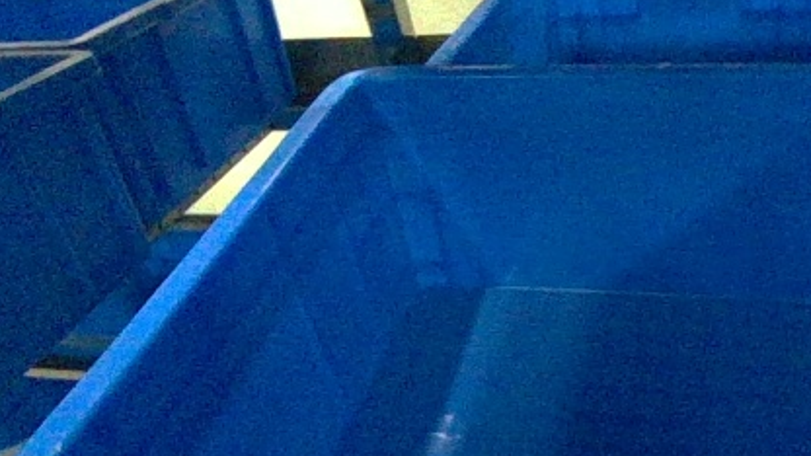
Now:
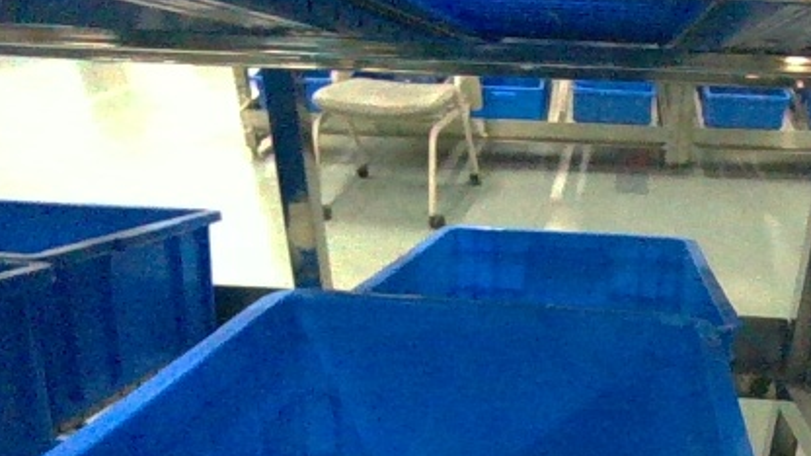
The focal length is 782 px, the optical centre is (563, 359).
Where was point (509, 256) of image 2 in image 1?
out of view
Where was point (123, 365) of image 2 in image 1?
[205, 145]
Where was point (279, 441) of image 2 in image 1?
[378, 255]
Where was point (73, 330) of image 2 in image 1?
[140, 120]
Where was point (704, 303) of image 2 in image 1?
out of view
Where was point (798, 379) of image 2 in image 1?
out of view
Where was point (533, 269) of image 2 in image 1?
out of view
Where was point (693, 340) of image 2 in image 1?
out of view
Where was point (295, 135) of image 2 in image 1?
out of view
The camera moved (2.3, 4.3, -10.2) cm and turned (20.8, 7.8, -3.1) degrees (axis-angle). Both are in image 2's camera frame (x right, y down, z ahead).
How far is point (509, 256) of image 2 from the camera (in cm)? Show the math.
Match in image 1: out of view, so can't triangulate
Estimated depth: about 101.4 cm
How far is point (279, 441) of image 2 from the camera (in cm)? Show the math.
Match in image 1: (378, 255)
Lens distortion: small
Without the rotation = (378, 255) rotated by (-20.8, -7.8, 3.1) degrees = (254, 531)
Shift in y = 531 - 441 = 90 px
Pixels from centre = 531 - 359 = 172 px
Depth = (focal length * move down - pixels from centre * move ahead) / shift = (782 * 4.3 - 172 * (-10.2)) / 90 = (3362.6 - (-1754.4)) / 90 = 5117 / 90 = 56.9 cm
